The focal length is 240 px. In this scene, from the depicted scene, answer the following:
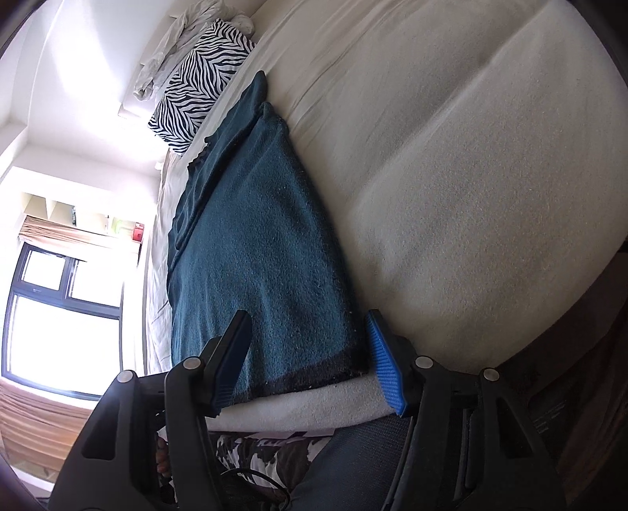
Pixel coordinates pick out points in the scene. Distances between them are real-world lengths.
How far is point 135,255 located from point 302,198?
10.286 ft

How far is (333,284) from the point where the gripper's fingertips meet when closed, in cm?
2.7

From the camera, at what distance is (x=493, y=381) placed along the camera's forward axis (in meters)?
0.06

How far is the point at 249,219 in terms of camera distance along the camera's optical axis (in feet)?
0.80

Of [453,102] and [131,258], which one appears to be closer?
[453,102]

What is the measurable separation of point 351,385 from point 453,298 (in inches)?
2.86

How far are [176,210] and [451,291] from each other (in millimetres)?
656

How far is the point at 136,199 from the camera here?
2014 mm

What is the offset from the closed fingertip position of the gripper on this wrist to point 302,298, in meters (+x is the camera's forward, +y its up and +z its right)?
(0.032, 0.006, -0.005)

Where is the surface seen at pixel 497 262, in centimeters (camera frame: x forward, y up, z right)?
(8.0, -0.4, 8.1)

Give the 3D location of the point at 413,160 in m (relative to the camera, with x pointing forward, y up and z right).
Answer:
(0.123, 0.053, 0.061)

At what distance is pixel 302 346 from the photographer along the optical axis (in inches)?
5.84

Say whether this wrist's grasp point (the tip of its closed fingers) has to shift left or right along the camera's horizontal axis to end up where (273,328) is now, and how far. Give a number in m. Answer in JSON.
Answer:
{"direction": "left", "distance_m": 0.027}

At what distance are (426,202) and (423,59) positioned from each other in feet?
0.38

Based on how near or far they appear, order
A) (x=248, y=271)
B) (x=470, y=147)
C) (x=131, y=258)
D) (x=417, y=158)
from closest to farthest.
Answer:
(x=470, y=147)
(x=417, y=158)
(x=248, y=271)
(x=131, y=258)

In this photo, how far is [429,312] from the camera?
3.97 inches

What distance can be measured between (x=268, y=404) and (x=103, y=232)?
3212 mm

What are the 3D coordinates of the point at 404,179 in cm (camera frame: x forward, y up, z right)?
(12.6, 4.2, 5.5)

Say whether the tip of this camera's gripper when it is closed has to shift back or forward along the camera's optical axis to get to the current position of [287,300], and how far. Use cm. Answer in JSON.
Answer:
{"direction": "forward", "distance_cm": 4.3}

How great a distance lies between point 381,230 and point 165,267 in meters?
0.63

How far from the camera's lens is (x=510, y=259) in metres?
0.08

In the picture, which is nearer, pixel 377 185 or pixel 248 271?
pixel 377 185

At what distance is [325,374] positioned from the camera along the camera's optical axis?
12.8 cm

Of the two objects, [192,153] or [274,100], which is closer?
[274,100]

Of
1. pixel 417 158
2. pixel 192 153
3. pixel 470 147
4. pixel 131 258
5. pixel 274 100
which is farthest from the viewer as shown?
pixel 131 258

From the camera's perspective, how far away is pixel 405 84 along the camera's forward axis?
130 mm

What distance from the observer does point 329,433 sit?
0.13m
